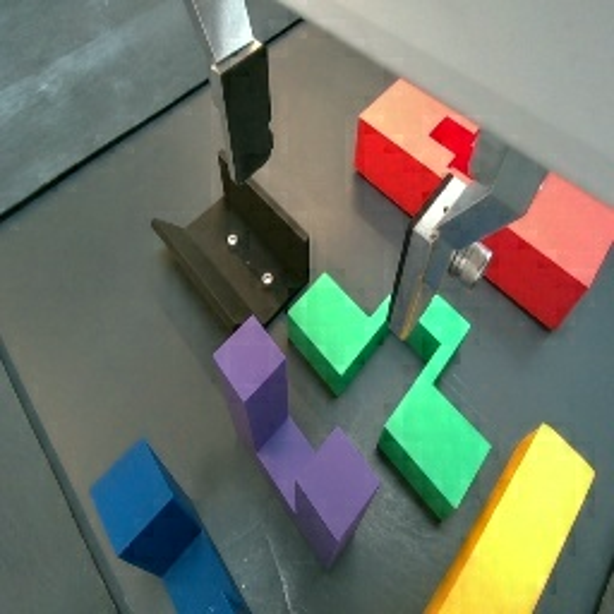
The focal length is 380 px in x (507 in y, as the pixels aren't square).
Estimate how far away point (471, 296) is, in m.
0.349
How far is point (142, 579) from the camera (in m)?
0.253
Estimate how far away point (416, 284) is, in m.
0.119
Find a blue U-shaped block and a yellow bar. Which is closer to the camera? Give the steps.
Blue U-shaped block: pixel (149, 524), depth ≈ 17.5 cm
Yellow bar: pixel (507, 562), depth ≈ 22.3 cm
Comparison: 17.5 < 22.3
Closer: blue U-shaped block
